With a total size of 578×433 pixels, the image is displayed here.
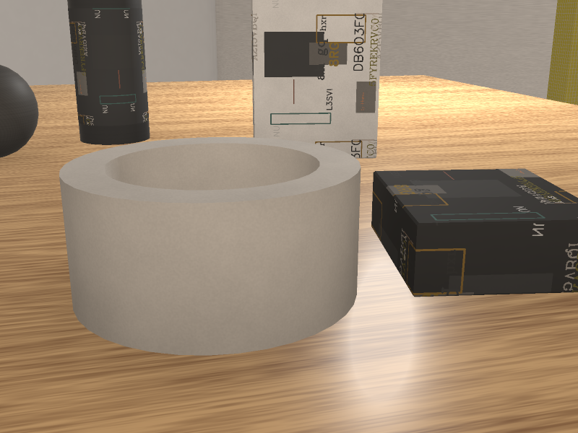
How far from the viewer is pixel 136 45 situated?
518 millimetres

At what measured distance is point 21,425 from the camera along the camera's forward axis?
6.65 inches

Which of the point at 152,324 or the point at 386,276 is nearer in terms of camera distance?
the point at 152,324

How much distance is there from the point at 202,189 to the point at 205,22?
3.82 meters

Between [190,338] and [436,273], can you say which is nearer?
[190,338]

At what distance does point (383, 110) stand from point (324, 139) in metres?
0.25

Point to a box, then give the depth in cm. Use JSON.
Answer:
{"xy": [477, 231], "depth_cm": 23.8}

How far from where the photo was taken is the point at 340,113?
465 mm

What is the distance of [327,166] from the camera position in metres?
0.23

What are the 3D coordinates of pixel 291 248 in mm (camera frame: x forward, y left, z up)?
(201, -1, -10)

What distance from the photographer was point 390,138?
0.55m

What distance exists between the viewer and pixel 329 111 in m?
0.46

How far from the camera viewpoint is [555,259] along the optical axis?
0.24 meters

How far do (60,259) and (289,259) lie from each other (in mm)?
125

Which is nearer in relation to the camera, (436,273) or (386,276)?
(436,273)

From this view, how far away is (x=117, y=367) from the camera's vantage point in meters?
0.20

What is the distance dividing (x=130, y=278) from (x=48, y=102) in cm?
63.1

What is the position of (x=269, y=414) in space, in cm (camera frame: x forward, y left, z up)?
(17.3, 0.5, -5.1)
